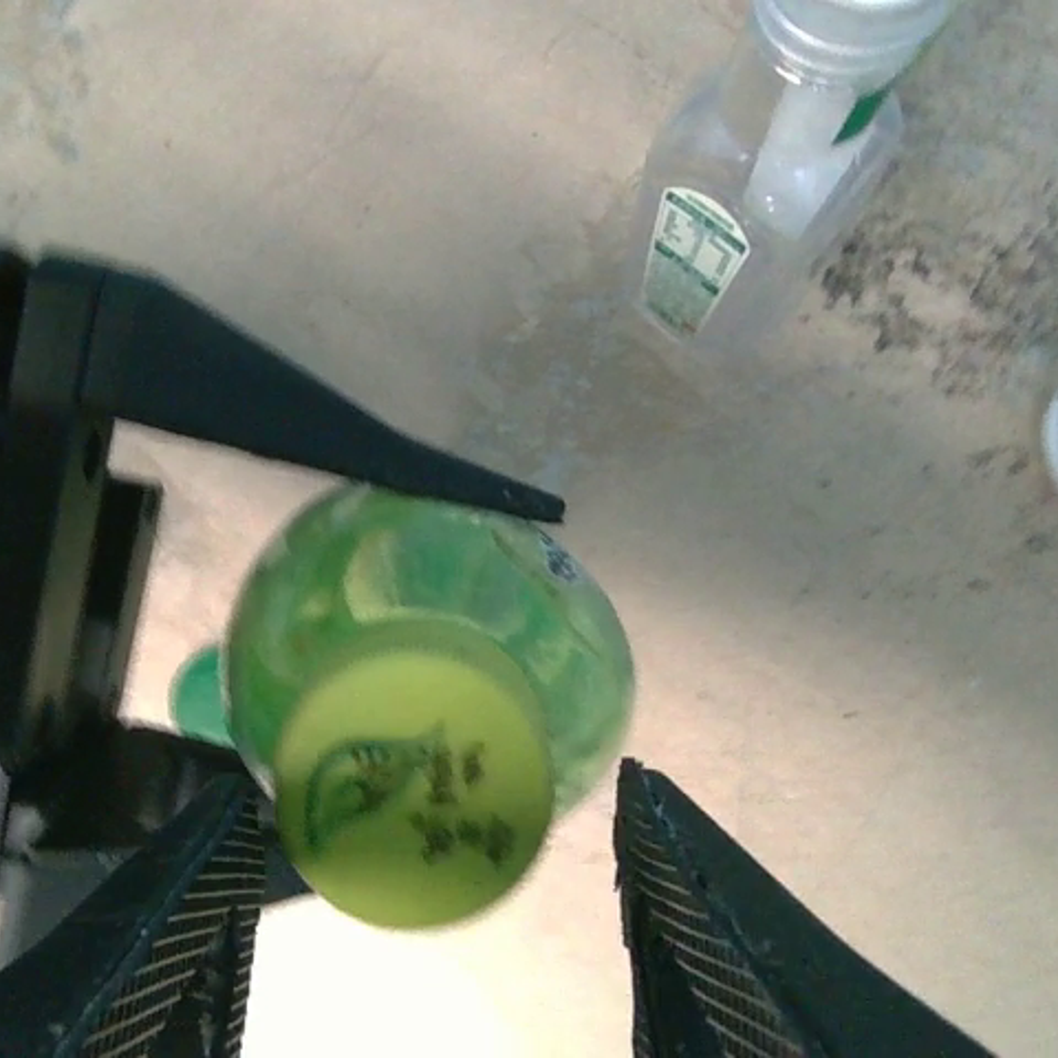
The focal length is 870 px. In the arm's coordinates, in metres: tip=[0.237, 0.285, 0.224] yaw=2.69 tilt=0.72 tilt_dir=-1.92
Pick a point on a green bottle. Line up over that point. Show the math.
Green bottle: pixel (430, 666)
Spot straight below the gripper: (436, 818)
Error right in the picture ≈ 0.001 m
Error up in the picture ≈ 0.016 m
Picture right, in the arm's axes = (cos(yaw), sin(yaw)) = (cos(2.69), sin(2.69)) = (-0.900, 0.436)
Picture up, in the arm's axes = (-sin(yaw), cos(yaw)) = (-0.436, -0.900)
Move = error right · picture right + error up · picture up = 0.001 · (-0.900, 0.436) + 0.016 · (-0.436, -0.900) = (-0.008, -0.014) m
New position = tip + move = (0.237, 0.285) + (-0.008, -0.014) = (0.229, 0.271) m
Length of the move = √((-0.008)² + (-0.014)²) = 0.016 m
Already lined up (within 0.02 m)? 0.016 < 0.02, so yes
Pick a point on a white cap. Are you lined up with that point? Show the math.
White cap: pixel (860, 42)
Spot straight below the gripper: (436, 818)
Error right in the picture ≈ 0.087 m
Error up in the picture ≈ 0.153 m
Picture right, in the arm's axes = (cos(yaw), sin(yaw)) = (cos(2.69), sin(2.69)) = (-0.900, 0.436)
Picture up, in the arm's axes = (-sin(yaw), cos(yaw)) = (-0.436, -0.900)
Move = error right · picture right + error up · picture up = 0.087 · (-0.900, 0.436) + 0.153 · (-0.436, -0.900) = (-0.145, -0.100) m
New position = tip + move = (0.237, 0.285) + (-0.145, -0.100) = (0.092, 0.185) m
Length of the move = √((-0.145)² + (-0.100)²) = 0.176 m
Lined up (within 0.02 m)? 0.176 ≥ 0.02, so no
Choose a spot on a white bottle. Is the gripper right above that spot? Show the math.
White bottle: pixel (772, 155)
Spot straight below the gripper: (436, 818)
Error right in the picture ≈ 0.079 m
Error up in the picture ≈ 0.156 m
Picture right, in the arm's axes = (cos(yaw), sin(yaw)) = (cos(2.69), sin(2.69)) = (-0.900, 0.436)
Picture up, in the arm's axes = (-sin(yaw), cos(yaw)) = (-0.436, -0.900)
Move = error right · picture right + error up · picture up = 0.079 · (-0.900, 0.436) + 0.156 · (-0.436, -0.900) = (-0.139, -0.106) m
New position = tip + move = (0.237, 0.285) + (-0.139, -0.106) = (0.098, 0.179) m
Length of the move = √((-0.139)² + (-0.106)²) = 0.175 m
Lined up (within 0.02 m)? 0.175 ≥ 0.02, so no
